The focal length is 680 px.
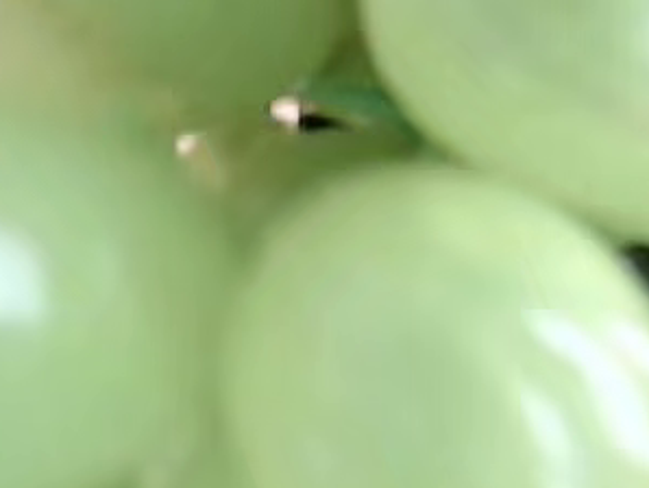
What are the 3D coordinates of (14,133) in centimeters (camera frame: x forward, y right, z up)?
(5.6, -2.4, 0.9)

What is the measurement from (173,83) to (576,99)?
0.038 metres

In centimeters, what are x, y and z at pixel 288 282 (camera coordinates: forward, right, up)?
(5.8, -0.3, -0.3)

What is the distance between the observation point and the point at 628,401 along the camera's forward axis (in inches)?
1.99

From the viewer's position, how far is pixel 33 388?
56 millimetres

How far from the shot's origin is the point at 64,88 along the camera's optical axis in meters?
0.063

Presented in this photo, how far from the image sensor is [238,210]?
0.210 ft

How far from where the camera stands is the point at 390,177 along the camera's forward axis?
2.27 inches

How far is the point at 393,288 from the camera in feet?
0.173

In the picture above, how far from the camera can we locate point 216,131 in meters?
0.069

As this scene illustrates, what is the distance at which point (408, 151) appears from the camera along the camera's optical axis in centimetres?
6.4

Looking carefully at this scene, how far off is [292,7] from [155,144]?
0.018 m

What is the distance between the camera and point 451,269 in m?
0.052

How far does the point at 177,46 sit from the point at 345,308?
3.0 cm

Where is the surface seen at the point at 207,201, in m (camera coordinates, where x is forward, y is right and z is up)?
(0.063, -0.010, 0.004)

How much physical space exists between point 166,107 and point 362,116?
0.019 meters

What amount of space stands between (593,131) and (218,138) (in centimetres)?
3.6

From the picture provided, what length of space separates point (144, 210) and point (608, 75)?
3.9cm
